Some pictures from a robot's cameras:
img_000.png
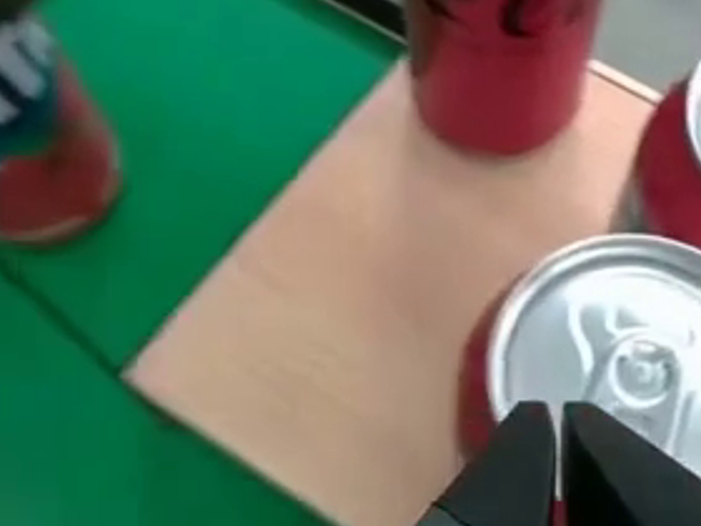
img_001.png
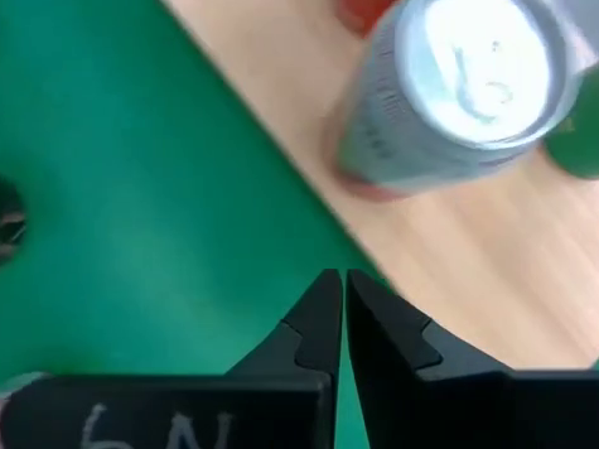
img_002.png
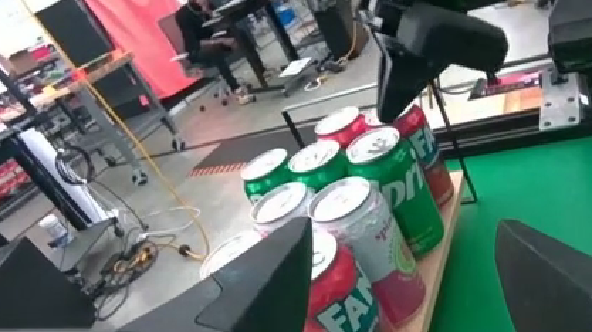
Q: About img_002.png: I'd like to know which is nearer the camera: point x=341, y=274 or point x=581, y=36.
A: In the comparison between point x=341, y=274 and point x=581, y=36, the closer to the camera is point x=341, y=274.
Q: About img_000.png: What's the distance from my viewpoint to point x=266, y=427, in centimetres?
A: The photo places point x=266, y=427 at a depth of 26.2 centimetres.
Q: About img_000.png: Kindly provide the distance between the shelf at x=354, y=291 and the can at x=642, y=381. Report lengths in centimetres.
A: Taking depth into account, the shelf at x=354, y=291 and the can at x=642, y=381 are 15.6 centimetres apart.
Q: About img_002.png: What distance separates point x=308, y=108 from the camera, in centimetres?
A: Point x=308, y=108 has a depth from the camera of 372.9 centimetres.
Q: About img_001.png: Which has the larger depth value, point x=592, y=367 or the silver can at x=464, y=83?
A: When point x=592, y=367 and the silver can at x=464, y=83 are compared by camera distance, the farther is point x=592, y=367.
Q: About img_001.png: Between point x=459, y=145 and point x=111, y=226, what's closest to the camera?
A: Of point x=111, y=226 and point x=459, y=145, the one nearer the lens is point x=459, y=145.
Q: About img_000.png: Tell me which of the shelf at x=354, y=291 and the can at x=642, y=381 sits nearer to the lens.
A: The shelf at x=354, y=291 and the can at x=642, y=381 differ in depth, and the closer of them is the can.
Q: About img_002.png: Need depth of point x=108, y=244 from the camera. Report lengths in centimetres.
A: The camera sees point x=108, y=244 at a depth of 333.5 centimetres.
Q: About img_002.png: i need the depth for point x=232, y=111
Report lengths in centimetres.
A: The estimated depth of point x=232, y=111 from the camera is 469.1 centimetres.
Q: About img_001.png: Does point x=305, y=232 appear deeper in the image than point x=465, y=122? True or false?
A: True.
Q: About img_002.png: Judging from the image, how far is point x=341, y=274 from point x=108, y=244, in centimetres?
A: The straight-line distance between point x=341, y=274 and point x=108, y=244 is 332.7 centimetres.
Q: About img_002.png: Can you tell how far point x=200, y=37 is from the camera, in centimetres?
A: Point x=200, y=37 is at a depth of 439.5 centimetres.
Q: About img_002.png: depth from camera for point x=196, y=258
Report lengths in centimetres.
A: The depth of point x=196, y=258 is 261.5 centimetres.
